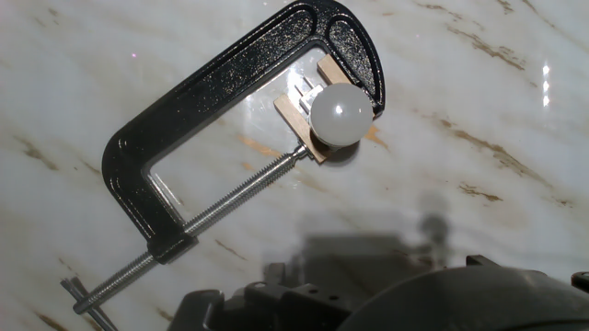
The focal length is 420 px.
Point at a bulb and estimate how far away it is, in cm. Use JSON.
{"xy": [340, 118], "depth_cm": 31.3}
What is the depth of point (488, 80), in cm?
42.2
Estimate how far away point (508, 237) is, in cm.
42.6
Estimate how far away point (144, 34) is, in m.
0.421
